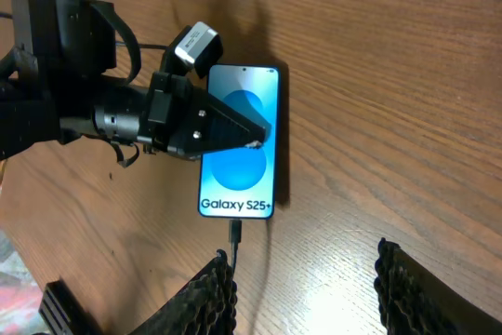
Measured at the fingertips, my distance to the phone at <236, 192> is 213 millimeters.
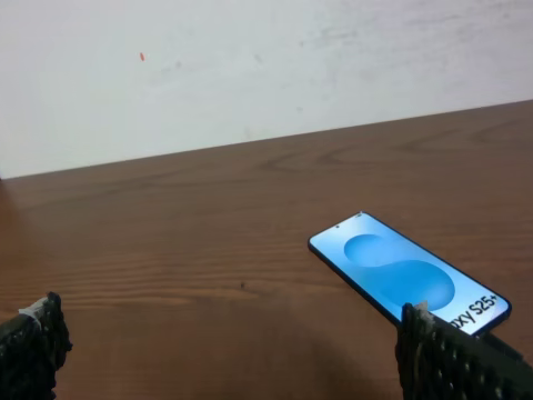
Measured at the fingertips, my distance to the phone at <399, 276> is 244 millimeters.
